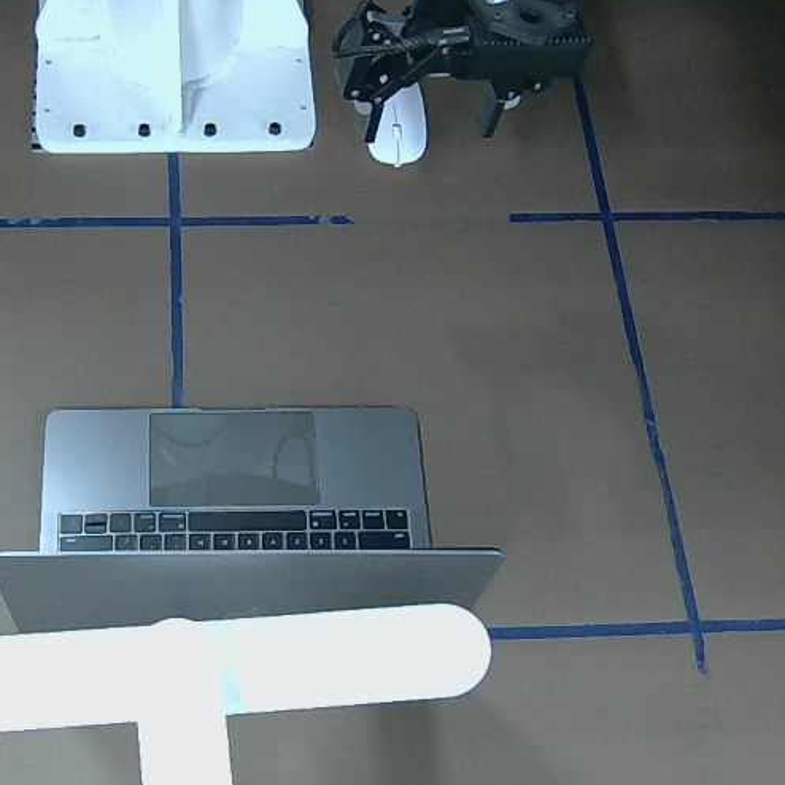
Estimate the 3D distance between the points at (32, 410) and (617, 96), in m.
0.66
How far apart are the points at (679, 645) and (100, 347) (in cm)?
53.0
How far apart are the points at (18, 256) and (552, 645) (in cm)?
56.5
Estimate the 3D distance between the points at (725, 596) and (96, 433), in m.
0.52
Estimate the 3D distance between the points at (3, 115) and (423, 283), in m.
0.43
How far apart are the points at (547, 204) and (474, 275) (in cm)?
11.3
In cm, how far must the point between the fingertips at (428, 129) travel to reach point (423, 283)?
19.6
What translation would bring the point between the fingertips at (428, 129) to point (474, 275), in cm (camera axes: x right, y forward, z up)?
7.0, 18.5, -6.7
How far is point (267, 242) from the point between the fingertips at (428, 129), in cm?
22.9
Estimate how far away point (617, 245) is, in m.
1.01
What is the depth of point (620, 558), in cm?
88.2
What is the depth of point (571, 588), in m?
0.87
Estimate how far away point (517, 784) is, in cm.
80.6
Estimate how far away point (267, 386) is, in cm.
93.0
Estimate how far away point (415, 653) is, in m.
0.48
